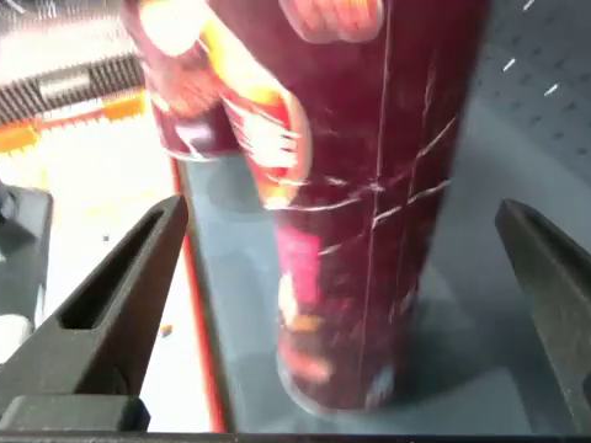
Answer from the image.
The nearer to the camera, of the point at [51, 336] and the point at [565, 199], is the point at [51, 336].
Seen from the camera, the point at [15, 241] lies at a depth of 466 mm.
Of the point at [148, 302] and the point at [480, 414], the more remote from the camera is the point at [480, 414].
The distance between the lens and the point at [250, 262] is 276 mm.
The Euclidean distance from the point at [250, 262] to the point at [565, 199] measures 246 mm.
